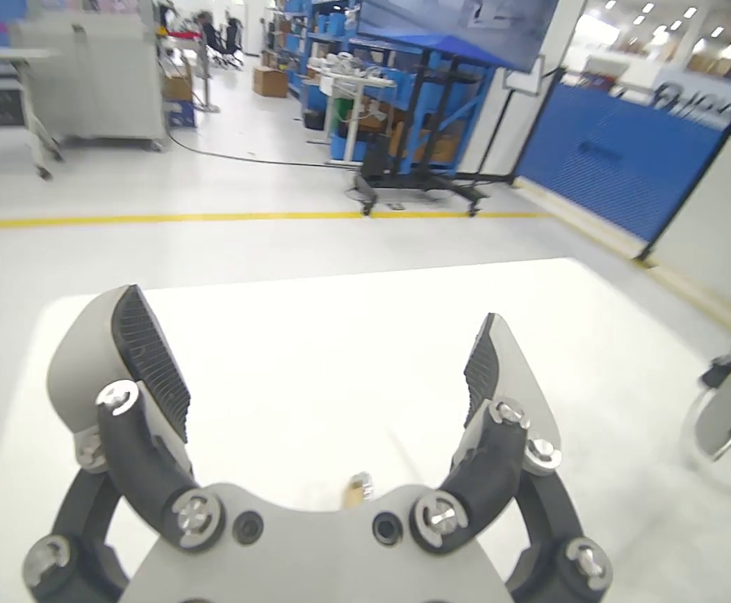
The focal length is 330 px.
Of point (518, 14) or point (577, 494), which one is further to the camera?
point (518, 14)

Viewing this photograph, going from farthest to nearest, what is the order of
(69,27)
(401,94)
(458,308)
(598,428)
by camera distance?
(401,94)
(69,27)
(458,308)
(598,428)

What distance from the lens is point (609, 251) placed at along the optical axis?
289.7cm

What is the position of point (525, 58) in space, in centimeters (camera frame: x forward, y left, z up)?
(240.8, -114.6, 173.0)

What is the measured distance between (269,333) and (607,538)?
1.343 ft

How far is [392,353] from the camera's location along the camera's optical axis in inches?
17.32

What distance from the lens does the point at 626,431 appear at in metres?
0.443

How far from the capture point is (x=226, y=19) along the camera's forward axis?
553.7 centimetres

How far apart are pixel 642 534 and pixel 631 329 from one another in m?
0.403

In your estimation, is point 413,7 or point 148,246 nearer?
point 148,246

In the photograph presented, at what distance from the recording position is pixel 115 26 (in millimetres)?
1967

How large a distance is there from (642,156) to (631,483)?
3.285 m

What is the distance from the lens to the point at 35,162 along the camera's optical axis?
180.0cm

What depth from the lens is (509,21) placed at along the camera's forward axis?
218.0cm

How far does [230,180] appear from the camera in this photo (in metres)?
2.408

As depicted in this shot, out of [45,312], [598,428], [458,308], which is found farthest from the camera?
[458,308]

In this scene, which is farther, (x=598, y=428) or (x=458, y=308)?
(x=458, y=308)

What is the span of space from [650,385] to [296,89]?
20.903 feet

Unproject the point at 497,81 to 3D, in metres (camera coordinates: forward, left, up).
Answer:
(2.959, -1.156, 1.918)

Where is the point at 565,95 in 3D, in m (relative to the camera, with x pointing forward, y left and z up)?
(3.145, -1.842, 1.890)

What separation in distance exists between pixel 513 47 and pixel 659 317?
2030mm

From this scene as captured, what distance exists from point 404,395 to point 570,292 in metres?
0.470

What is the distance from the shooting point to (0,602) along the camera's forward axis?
6.60 inches
